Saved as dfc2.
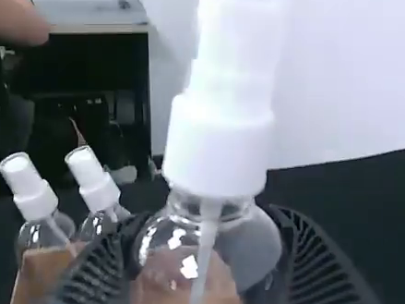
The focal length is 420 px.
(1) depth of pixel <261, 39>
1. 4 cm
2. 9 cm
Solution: 2
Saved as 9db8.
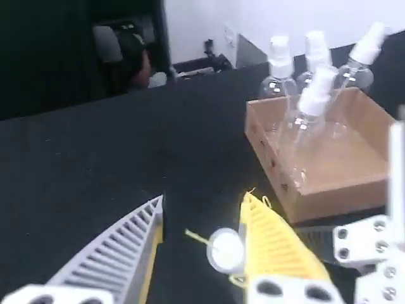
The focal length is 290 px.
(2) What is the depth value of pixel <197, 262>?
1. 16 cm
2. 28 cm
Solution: 2
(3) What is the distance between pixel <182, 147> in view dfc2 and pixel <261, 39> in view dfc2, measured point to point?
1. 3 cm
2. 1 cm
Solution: 1
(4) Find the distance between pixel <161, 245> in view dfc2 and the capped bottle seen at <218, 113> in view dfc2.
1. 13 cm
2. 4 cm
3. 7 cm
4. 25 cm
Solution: 2
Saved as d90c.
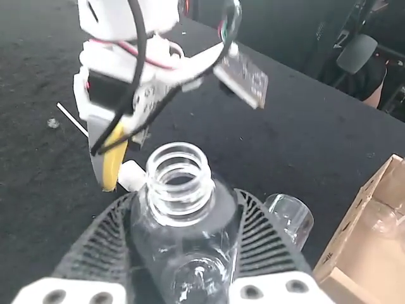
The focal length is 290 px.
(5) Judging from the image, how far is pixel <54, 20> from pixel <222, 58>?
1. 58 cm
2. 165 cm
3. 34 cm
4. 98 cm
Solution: 3
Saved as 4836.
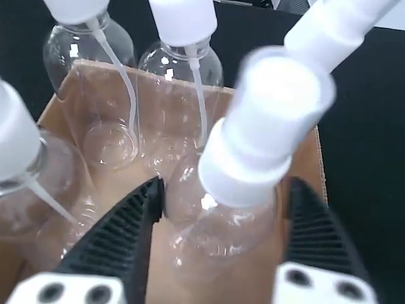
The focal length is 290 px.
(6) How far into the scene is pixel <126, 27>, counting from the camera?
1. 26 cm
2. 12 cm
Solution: 1
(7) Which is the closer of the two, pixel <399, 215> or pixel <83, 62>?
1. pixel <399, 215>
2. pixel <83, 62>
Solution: 2
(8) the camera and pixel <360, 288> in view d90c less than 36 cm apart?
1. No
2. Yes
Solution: 2
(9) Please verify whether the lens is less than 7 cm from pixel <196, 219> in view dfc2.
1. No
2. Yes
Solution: 1
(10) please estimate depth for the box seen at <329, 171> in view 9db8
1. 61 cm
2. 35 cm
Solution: 2
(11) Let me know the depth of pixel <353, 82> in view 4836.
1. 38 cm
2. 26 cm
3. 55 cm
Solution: 2
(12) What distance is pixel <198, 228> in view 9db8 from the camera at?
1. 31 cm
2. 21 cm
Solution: 1
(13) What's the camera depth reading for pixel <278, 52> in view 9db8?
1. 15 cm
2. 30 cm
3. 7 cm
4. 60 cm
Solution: 2
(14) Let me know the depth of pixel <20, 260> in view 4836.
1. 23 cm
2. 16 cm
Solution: 2
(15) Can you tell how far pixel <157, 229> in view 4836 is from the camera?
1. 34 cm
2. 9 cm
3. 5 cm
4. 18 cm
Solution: 4
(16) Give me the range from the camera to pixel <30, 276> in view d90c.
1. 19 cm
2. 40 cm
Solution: 1
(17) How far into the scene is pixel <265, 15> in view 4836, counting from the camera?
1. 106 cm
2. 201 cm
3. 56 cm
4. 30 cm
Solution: 4
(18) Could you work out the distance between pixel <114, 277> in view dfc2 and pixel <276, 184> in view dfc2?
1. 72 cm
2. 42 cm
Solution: 2
